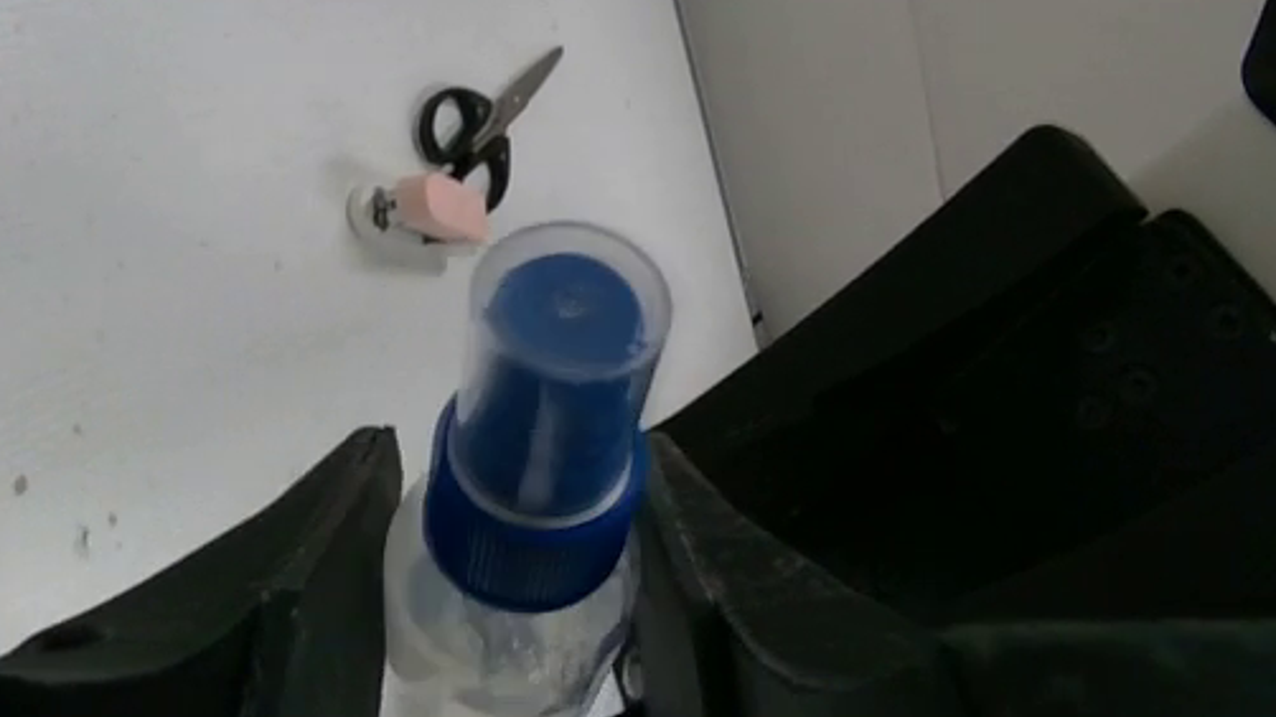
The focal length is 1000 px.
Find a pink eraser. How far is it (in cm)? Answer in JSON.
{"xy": [438, 207], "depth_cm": 41.7}
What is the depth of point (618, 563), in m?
0.117
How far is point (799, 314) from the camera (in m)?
0.858
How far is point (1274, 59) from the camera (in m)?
0.152
